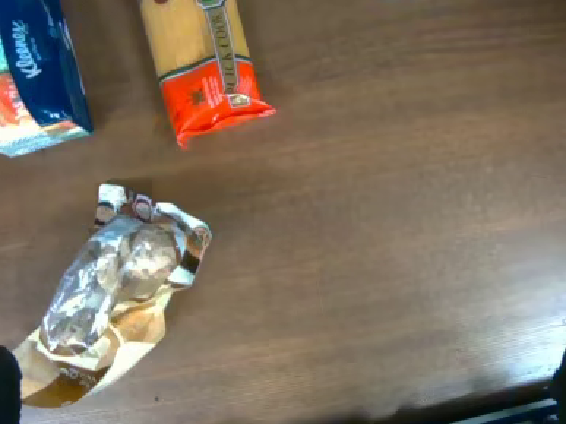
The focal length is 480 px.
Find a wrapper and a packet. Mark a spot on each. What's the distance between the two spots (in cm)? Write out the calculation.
Wrapper: at (100, 331), depth ≈ 35.8 cm
Packet: at (28, 108), depth ≈ 35.7 cm
Offset in the image plane ≈ 17.7 cm
Depth offset = 35.8 - 35.7 = 0.1 cm
Distance = √(offset in the image plane² + depth offset²) = √(17.7² + 0.1²) = 17.7 cm
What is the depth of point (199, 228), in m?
0.363
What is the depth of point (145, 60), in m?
0.428
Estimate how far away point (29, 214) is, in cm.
41.0
